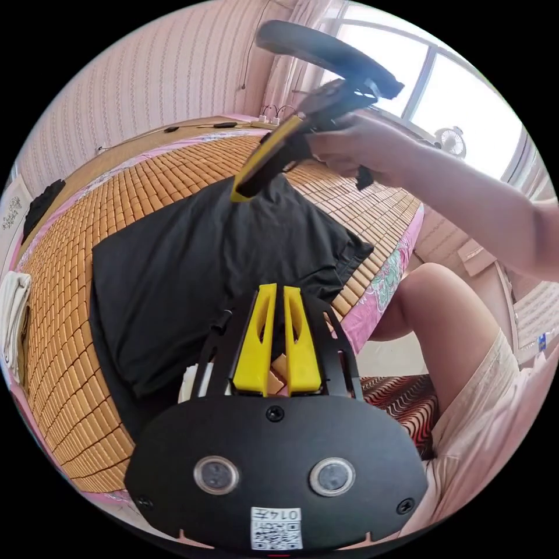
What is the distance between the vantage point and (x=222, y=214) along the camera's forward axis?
27.5cm

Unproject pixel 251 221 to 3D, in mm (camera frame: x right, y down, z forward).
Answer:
(-53, -114, 279)

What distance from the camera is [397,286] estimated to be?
1.216 ft

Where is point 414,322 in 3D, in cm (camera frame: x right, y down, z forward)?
(31.2, 8.8, 30.1)

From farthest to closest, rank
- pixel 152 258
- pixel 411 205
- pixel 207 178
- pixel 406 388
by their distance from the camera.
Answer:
1. pixel 411 205
2. pixel 207 178
3. pixel 406 388
4. pixel 152 258

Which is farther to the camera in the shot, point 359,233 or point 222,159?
point 222,159

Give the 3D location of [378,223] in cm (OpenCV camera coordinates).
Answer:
(26.8, -16.8, 38.4)

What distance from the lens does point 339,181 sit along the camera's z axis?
0.470 metres

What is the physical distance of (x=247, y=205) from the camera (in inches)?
11.66

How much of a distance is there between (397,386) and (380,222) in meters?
0.442

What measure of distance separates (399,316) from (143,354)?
526 millimetres

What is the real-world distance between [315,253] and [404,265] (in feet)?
0.958

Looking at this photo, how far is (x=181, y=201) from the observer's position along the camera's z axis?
0.292m

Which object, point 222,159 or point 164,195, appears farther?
point 222,159

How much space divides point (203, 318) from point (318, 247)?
0.212 metres

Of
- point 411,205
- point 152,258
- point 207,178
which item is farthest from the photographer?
point 411,205

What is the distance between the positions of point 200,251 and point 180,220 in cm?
9.1

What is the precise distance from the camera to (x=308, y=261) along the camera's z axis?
0.852ft

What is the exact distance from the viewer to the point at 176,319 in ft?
0.592

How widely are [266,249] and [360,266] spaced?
17.5cm

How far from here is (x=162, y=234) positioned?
0.237m

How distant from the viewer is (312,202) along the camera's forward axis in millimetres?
362

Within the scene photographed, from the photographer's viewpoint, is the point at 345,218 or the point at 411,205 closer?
the point at 345,218
